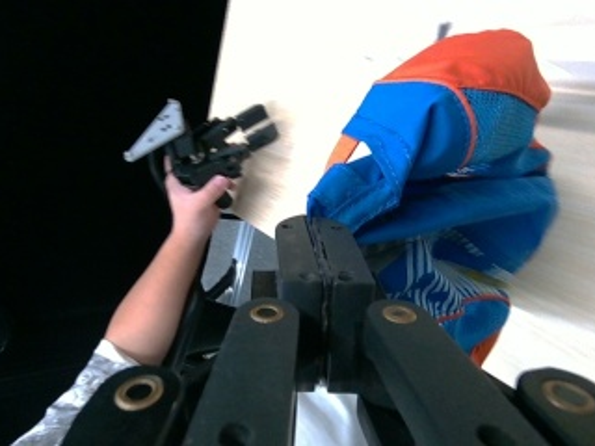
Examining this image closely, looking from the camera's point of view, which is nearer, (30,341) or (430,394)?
(430,394)

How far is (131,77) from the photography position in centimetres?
122.4

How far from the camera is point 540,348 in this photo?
29.7cm

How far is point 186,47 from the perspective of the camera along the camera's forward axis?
129.0 cm

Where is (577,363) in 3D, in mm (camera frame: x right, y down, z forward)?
(186, 94, 280)

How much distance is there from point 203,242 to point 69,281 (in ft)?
3.509

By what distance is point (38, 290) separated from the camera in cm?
132.6

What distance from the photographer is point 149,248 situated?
151.8 centimetres

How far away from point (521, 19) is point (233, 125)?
33.1 centimetres

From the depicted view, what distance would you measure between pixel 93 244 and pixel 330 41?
122.2 centimetres

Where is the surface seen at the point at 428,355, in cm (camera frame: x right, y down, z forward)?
(2.0, 2.0, 6.2)

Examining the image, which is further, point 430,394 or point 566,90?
point 566,90

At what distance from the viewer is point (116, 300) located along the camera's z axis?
5.006 ft

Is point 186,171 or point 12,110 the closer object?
point 186,171

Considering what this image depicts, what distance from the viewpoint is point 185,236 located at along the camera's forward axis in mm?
552

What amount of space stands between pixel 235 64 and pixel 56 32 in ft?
2.554

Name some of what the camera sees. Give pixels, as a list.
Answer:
- cap (458, 157)

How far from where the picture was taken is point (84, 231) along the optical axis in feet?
4.388
